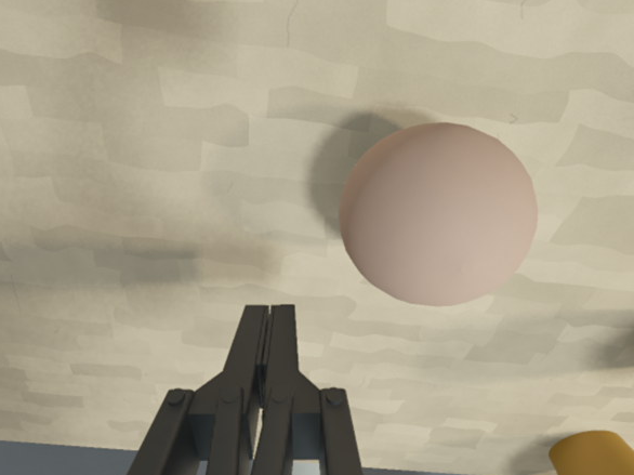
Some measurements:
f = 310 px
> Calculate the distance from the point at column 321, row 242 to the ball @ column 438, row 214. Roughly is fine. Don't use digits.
eight centimetres
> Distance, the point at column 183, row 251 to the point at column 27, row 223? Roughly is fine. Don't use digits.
eight centimetres
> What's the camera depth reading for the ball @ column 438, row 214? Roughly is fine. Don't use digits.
nine centimetres
